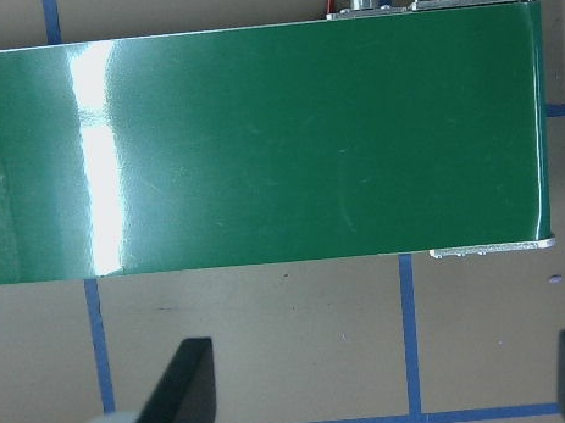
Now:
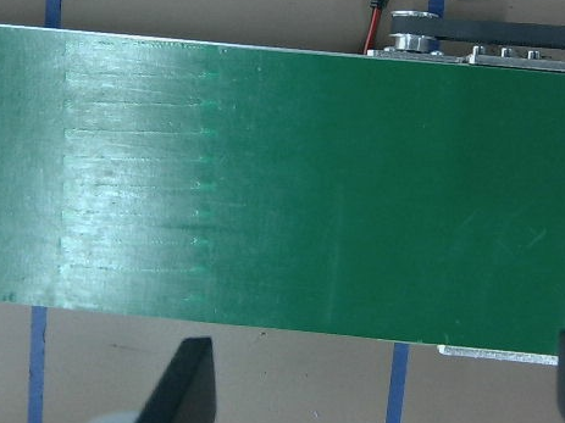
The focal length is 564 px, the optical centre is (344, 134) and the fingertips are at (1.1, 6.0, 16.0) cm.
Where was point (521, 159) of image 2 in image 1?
[472, 84]
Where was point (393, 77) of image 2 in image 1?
[351, 33]
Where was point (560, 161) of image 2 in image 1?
[505, 81]
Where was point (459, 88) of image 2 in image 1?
[408, 33]
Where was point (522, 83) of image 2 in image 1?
[460, 19]
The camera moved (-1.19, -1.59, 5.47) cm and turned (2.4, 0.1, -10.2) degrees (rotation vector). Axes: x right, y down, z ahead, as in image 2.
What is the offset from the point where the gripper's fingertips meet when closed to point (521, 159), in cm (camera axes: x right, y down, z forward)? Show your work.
Match in image 1: (472, 84)
Lens distortion: small
Without the rotation = (472, 84) rotated by (-2.4, -0.1, 10.2) degrees = (475, 131)
Parallax in x = 475 - 521 = -46 px
Pixels from centre = 475 - 344 = 131 px
Depth = (focal length × move right - pixels from centre × move ahead) / parallax = (564 × (-1.19) - 131 × 5.47) / (-46) = (-671.16 - 716.57) / (-46) = -1387.73 / (-46) = 30.2 cm
Right of the camera = (x - centre x) × depth / focal length = (521 - 344) × 30.2 / 564 = 9.5 cm
Down from the camera = (y - centre y) × depth / focal length = (159 - 134) × 30.2 / 564 = 1.3 cm
Offset = (right, down, depth) - fingertips = (9.5, 1.3, 30.2) - (1.1, 6.0, 16.0) = (8.4, -4.7, 14.2) cm
Between the fingers? no
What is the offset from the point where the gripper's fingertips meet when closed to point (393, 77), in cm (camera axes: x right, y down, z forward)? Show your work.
Match in image 1: (351, 33)
Lens distortion: small
Without the rotation = (351, 33) rotated by (-2.4, -0.1, 10.2) degrees = (366, 60)
Parallax in x = 366 - 393 = -27 px
Pixels from centre = 366 - 344 = 22 px
Depth = (focal length × move right - pixels from centre × move ahead) / parallax = (564 × (-1.19) - 22 × 5.47) / (-27) = (-671.16 - 120.34) / (-27) = -791.5 / (-27) = 29.3 cm
Right of the camera = (x - centre x) × depth / focal length = (393 - 344) × 29.3 / 564 = 2.5 cm
Down from the camera = (y - centre y) × depth / focal length = (77 - 134) × 29.3 / 564 = -3.0 cm
Offset = (right, down, depth) - fingertips = (2.5, -3.0, 29.3) - (1.1, 6.0, 16.0) = (1.4, -9.0, 13.3) cm
Between the fingers? no
